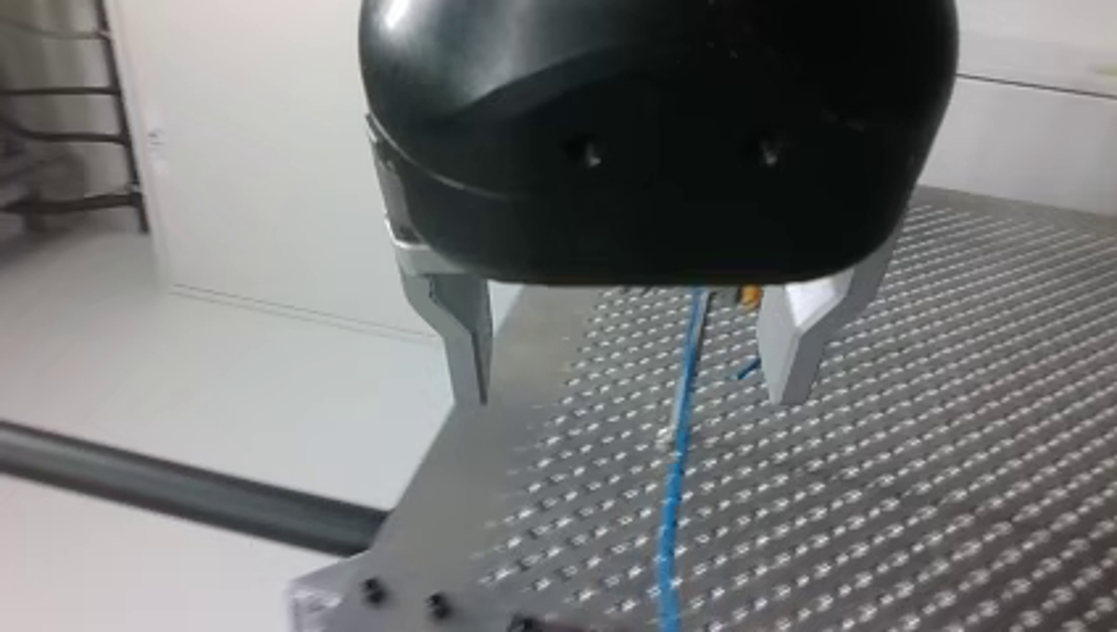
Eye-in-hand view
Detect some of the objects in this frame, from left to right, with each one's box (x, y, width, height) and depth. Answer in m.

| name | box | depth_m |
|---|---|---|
| black metal pipe | [0, 421, 387, 135] | 0.434 |
| black metal pipe | [0, 192, 140, 24] | 1.870 |
| black metal pipe | [0, 116, 129, 31] | 1.830 |
| black metal pipe | [95, 0, 55, 234] | 1.796 |
| white cabinet | [113, 0, 316, 334] | 1.619 |
| white cabinet | [922, 0, 195, 216] | 1.260 |

